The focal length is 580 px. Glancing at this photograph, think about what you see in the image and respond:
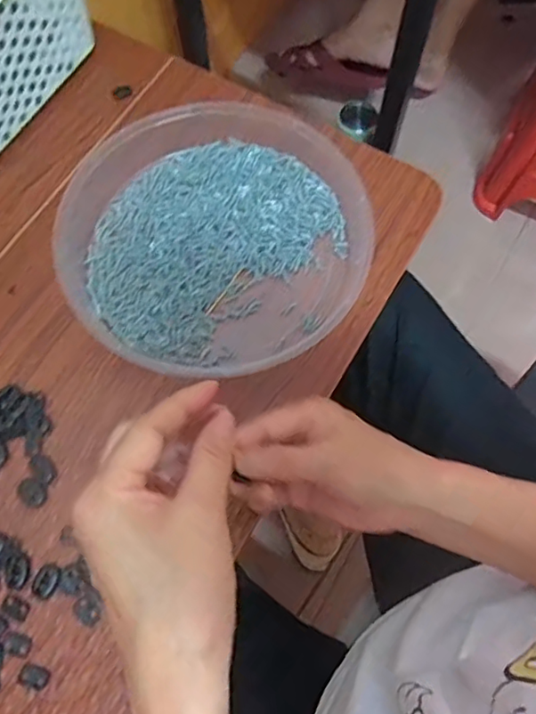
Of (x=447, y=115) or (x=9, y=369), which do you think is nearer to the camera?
(x=9, y=369)

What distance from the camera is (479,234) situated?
1.109m

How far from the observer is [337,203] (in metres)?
0.473

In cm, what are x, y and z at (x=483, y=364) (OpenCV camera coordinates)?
(19.7, 0.7, 52.8)

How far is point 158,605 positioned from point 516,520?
9.06 inches

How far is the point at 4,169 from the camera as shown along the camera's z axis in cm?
49.5

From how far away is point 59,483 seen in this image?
1.346ft

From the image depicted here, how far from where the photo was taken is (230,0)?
112.8cm

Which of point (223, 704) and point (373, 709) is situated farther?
point (373, 709)

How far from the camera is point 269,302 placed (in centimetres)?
45.1

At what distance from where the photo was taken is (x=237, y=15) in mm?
1153

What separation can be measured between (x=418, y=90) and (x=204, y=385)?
3.778 feet

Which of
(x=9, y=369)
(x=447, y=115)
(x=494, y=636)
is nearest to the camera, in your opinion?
(x=494, y=636)

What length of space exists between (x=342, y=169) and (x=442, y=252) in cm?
72.9

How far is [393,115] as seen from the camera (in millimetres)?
841

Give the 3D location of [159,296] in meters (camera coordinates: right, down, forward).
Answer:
(-0.083, -0.046, 0.445)

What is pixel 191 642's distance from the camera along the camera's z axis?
22.9 cm

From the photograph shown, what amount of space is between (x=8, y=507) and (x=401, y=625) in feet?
0.939

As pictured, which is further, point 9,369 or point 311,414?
point 9,369

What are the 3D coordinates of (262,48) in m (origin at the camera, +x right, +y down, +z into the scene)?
(-0.012, -0.634, 1.192)

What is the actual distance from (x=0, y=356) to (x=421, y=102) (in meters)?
1.095

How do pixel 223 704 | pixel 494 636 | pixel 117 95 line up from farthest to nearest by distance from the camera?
pixel 117 95
pixel 494 636
pixel 223 704

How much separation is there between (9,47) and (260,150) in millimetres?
209
